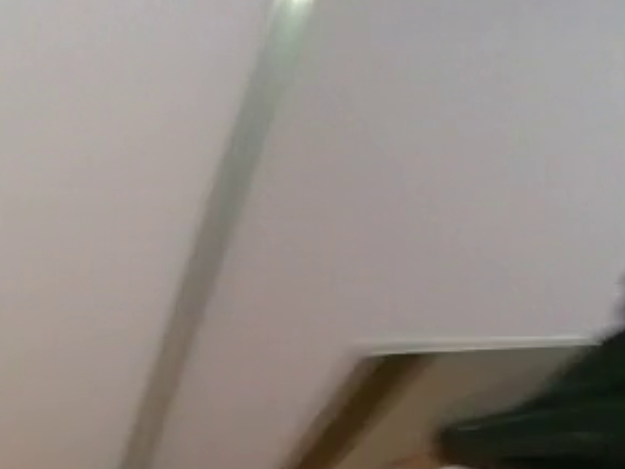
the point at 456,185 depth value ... 89.2 centimeters
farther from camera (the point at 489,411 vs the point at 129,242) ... the point at 129,242
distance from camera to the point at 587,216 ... 83.3 centimeters
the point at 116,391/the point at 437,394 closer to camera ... the point at 437,394
